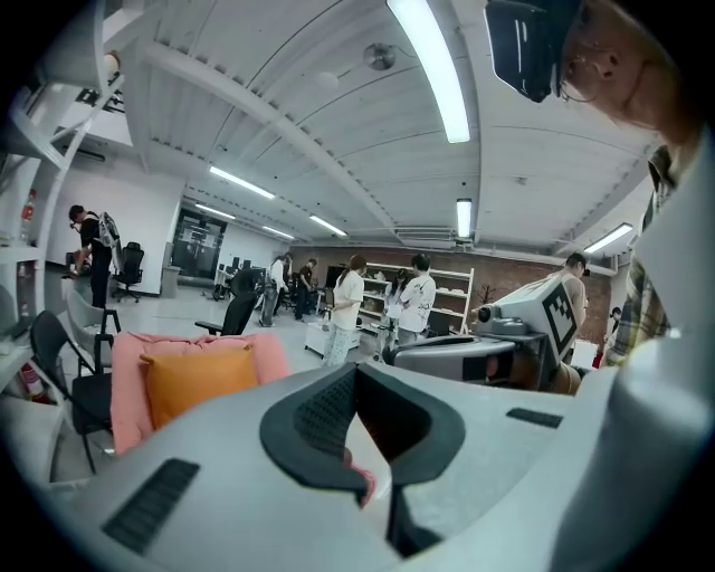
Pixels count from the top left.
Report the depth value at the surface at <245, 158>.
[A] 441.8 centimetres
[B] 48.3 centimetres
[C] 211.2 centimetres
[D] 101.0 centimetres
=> [C] 211.2 centimetres
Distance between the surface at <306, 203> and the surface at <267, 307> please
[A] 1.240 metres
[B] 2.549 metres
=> [B] 2.549 metres
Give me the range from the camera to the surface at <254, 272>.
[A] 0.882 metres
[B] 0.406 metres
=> [A] 0.882 metres
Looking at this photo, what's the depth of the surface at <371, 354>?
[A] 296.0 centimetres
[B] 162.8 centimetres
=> [A] 296.0 centimetres
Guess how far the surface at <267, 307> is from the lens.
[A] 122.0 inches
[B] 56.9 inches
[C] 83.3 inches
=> [A] 122.0 inches
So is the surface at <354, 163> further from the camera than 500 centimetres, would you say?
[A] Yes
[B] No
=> [B] No
